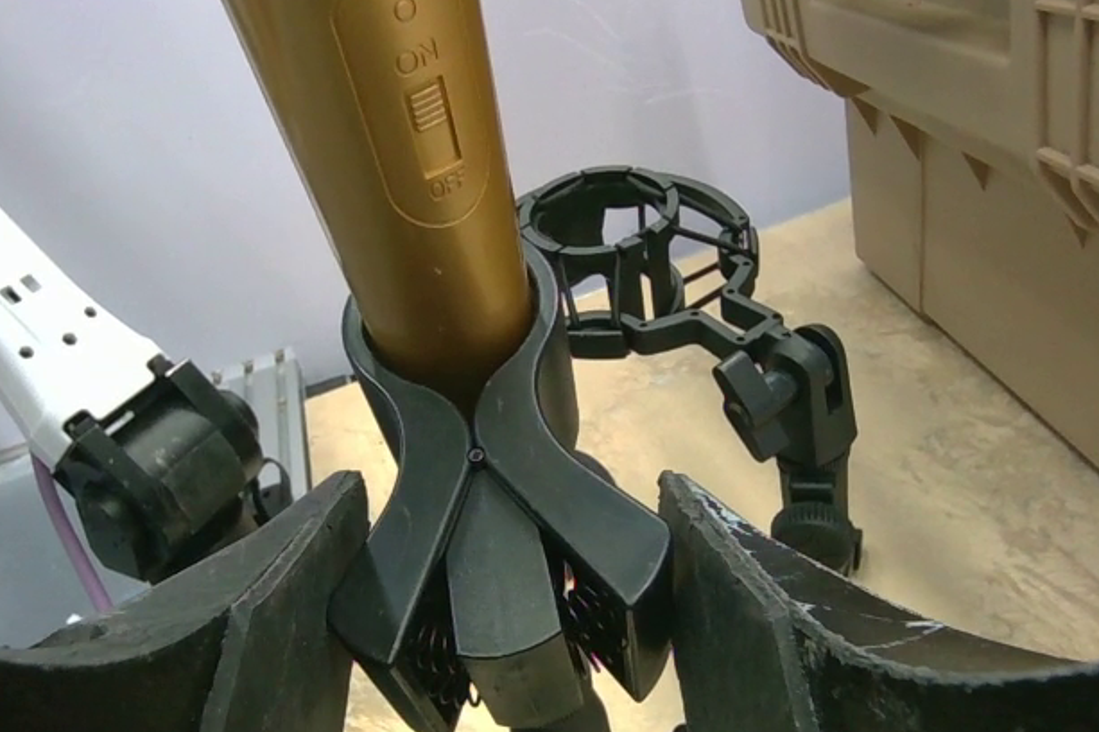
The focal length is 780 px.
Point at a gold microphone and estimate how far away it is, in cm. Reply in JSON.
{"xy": [361, 26], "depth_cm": 10.2}
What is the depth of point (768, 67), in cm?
69.3
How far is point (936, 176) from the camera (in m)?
0.44
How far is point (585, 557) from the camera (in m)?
0.12
